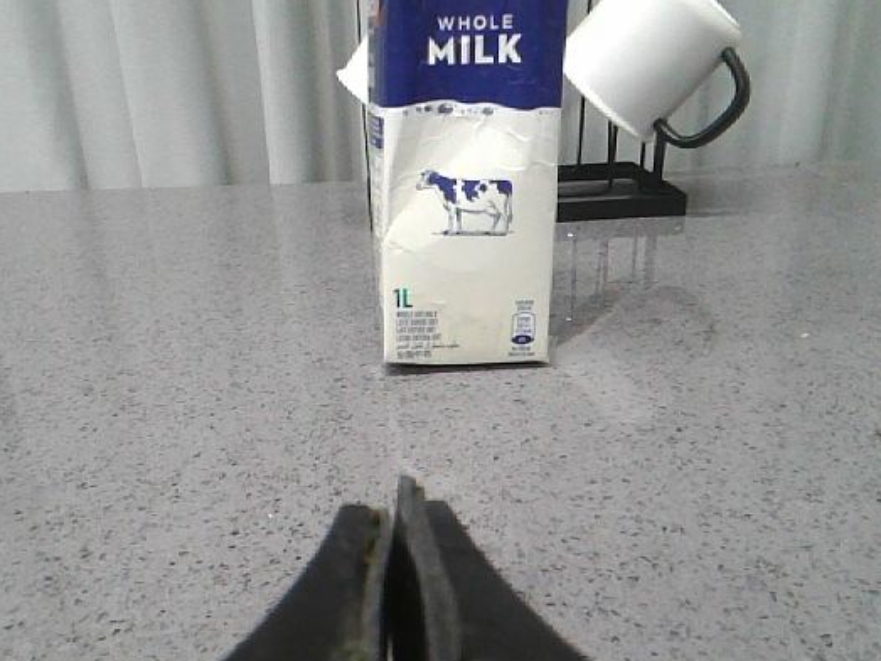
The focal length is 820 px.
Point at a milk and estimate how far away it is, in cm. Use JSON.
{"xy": [465, 69], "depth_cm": 31.3}
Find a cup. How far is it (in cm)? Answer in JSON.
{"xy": [642, 53], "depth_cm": 51.4}
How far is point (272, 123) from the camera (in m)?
0.740
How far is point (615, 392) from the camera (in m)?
0.340
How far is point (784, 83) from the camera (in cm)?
71.9
